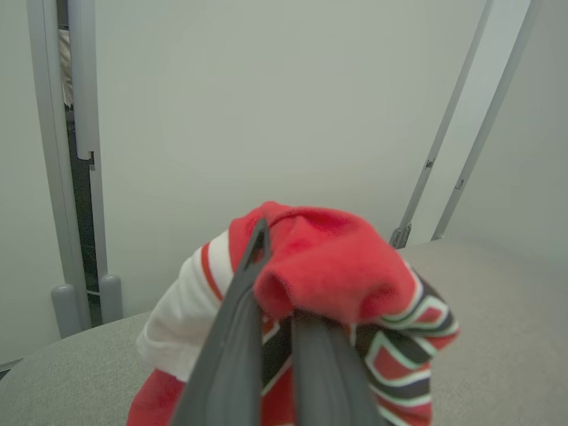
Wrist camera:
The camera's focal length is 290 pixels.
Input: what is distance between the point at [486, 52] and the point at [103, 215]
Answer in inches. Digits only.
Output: 42.5
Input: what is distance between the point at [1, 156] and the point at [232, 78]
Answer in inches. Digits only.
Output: 14.5
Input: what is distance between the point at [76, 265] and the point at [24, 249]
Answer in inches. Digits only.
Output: 3.3
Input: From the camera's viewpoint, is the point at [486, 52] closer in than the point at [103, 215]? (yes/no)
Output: no
